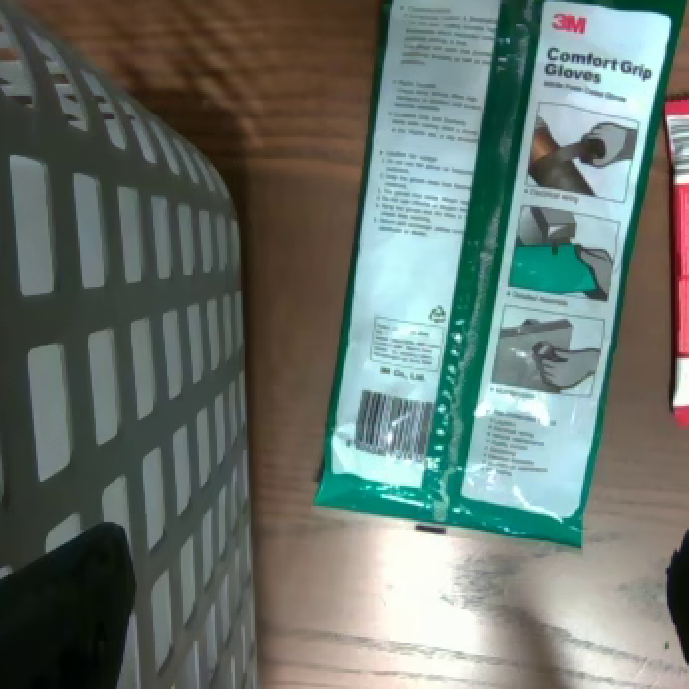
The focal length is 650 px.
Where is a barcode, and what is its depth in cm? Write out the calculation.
Location: (393, 427)
Opposite edges: (359, 420), (426, 432)
Apparent span = √((426 - 359)² + (432 - 420)²) = 68 px
Real span ≈ 3.4 cm
Distance from the camera = focal length · real span / apparent span = 650 · 3.4 / 68 = 32.5 cm
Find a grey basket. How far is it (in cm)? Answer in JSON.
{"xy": [42, 263], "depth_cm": 13.0}
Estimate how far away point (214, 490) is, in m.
0.255
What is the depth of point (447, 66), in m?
0.304
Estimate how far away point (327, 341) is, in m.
0.336
